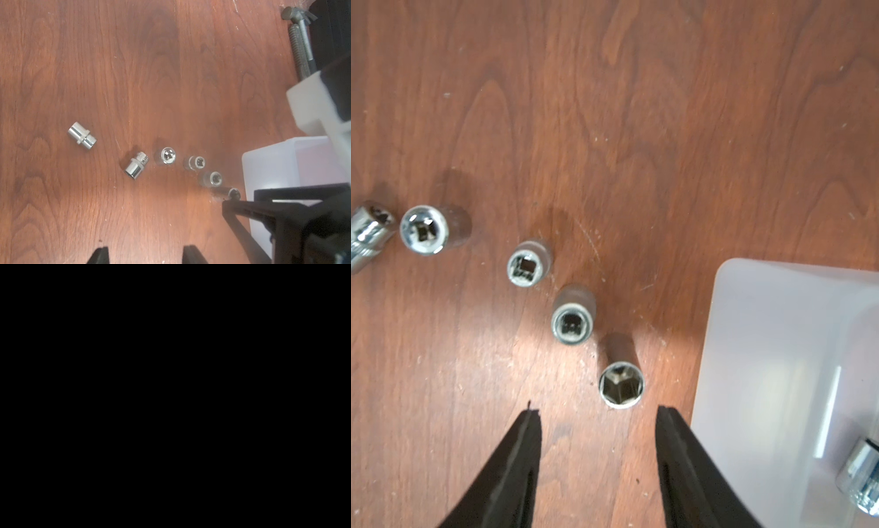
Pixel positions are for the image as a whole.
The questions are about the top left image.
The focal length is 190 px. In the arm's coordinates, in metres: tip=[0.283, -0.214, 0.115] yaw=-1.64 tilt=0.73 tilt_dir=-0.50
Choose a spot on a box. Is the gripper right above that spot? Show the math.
Box: pixel (270, 168)
Spot straight below the gripper: (111, 216)
Error right in the picture ~ 0.168 m
Error up in the picture ~ 0.043 m
Picture right, in the arm's axes = (cos(yaw), sin(yaw)) = (cos(-1.64), sin(-1.64)) = (-0.069, -0.998)
Picture up, in the arm's axes = (-sin(yaw), cos(yaw)) = (0.998, -0.069)
Move = error right * picture right + error up * picture up = 0.168 * (-0.069, -0.998) + 0.043 * (0.998, -0.069) = (0.031, -0.171) m
New position = tip + move = (0.283, -0.214) + (0.031, -0.171) = (0.314, -0.385) m
Distance to move = sqrt(0.031**2 + (-0.171)**2) = 0.174 m
Lined up (within 0.02 m)? 0.174 >= 0.02, so no
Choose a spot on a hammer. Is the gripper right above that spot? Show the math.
Hammer: pixel (304, 30)
Spot straight below the gripper: (111, 216)
Error right in the picture ~ 0.313 m
Error up in the picture ~ 0.261 m
Picture right, in the arm's axes = (cos(yaw), sin(yaw)) = (cos(-1.64), sin(-1.64)) = (-0.069, -0.998)
Picture up, in the arm's axes = (-sin(yaw), cos(yaw)) = (0.998, -0.069)
Move = error right * picture right + error up * picture up = 0.313 * (-0.069, -0.998) + 0.261 * (0.998, -0.069) = (0.239, -0.330) m
New position = tip + move = (0.283, -0.214) + (0.239, -0.330) = (0.522, -0.544) m
Distance to move = sqrt(0.239**2 + (-0.330)**2) = 0.407 m
Lined up (within 0.02 m)? 0.407 >= 0.02, so no
